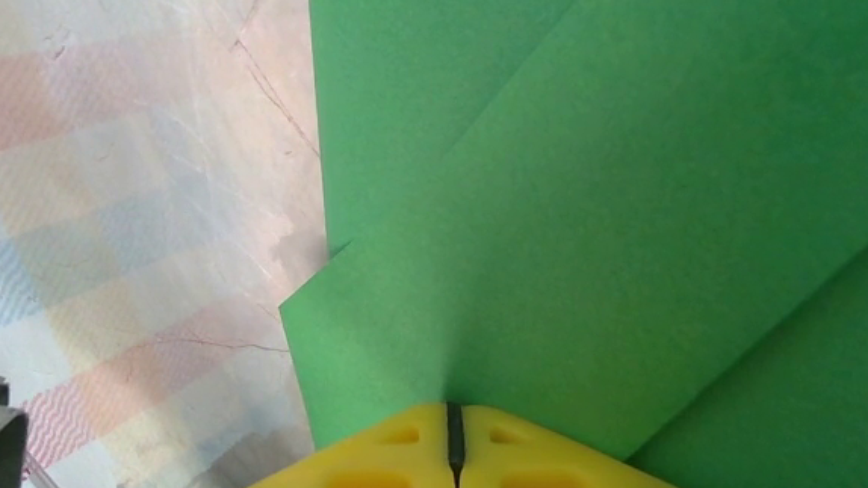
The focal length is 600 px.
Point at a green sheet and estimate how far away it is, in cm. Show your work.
Location: (717, 127)
Edges: (524, 53), (786, 314)
Size in the image = √((786 − 524)² + (314 − 53)²) = 370 px
Actual size ≈ 3.6 cm
Depth = focal length × actual size ÷ size in the image = 600 × 3.6 ÷ 370 = 5.8 cm
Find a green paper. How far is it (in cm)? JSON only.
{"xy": [808, 452], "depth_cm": 5.9}
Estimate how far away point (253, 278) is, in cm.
12.4
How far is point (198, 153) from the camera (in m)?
0.119
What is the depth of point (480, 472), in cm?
6.9
